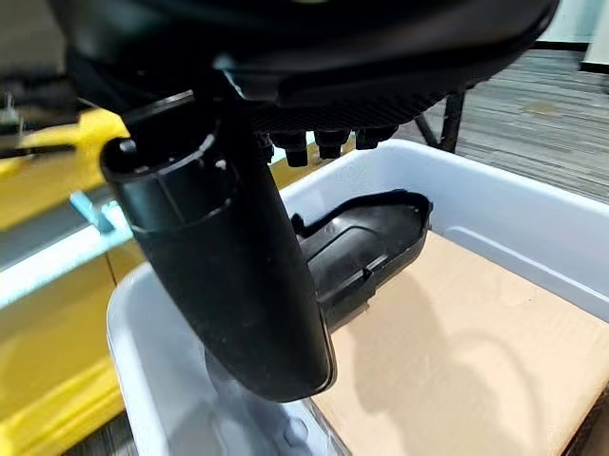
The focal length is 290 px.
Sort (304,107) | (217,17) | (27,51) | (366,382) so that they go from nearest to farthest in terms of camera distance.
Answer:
(217,17)
(304,107)
(27,51)
(366,382)

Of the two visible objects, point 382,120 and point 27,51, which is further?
point 27,51

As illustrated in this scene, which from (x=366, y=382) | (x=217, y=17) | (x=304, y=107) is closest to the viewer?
(x=217, y=17)

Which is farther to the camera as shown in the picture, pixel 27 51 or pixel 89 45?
pixel 27 51

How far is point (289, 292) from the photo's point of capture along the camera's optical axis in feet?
0.229

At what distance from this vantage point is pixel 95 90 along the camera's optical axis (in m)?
0.050

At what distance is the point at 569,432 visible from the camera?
0.649 ft

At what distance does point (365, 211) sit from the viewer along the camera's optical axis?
0.359 m

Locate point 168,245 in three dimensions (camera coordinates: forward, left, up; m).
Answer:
(0.057, 0.027, -0.002)

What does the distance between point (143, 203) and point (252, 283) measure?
0.027 meters

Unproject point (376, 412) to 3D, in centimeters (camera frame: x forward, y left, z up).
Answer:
(23.1, -5.8, -14.2)

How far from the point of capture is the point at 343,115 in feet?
0.214

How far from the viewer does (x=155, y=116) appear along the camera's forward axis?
1.96 inches

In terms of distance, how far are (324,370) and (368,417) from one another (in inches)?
7.24

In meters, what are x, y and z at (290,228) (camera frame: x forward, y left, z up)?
(0.070, 0.003, 0.002)

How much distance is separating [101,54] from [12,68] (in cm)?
12.9

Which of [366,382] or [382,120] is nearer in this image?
[382,120]

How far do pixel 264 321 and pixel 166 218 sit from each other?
0.106 ft

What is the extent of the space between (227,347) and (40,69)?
15.2 centimetres

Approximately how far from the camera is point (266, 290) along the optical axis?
6.6cm

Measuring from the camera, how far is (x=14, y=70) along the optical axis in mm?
124

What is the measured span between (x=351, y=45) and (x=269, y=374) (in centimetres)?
7.8

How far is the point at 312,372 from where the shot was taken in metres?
0.083
